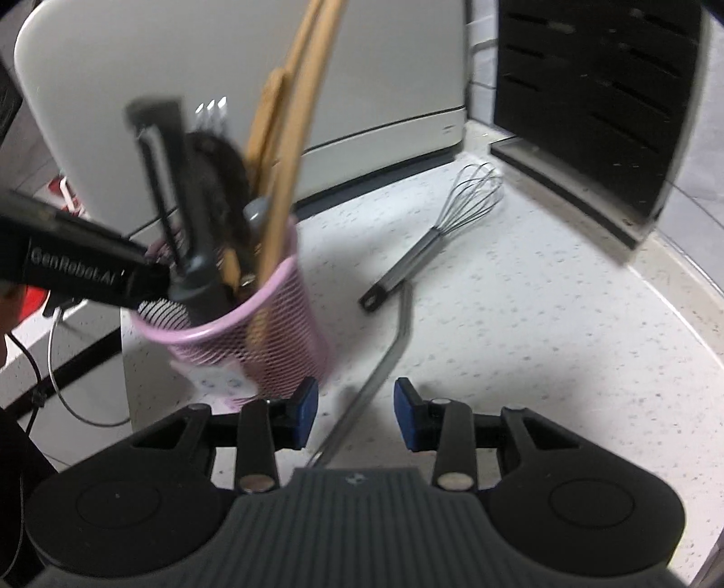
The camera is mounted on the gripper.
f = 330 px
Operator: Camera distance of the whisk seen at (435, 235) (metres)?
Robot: The camera is 0.253 m from the whisk seen at (435, 235).
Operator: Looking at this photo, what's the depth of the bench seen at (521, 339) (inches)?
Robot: That's 8.2 in.
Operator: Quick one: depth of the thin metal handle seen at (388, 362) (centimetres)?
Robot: 21.1 cm.
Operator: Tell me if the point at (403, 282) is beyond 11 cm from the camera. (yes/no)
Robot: Yes.
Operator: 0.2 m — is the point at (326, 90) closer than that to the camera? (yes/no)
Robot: No.
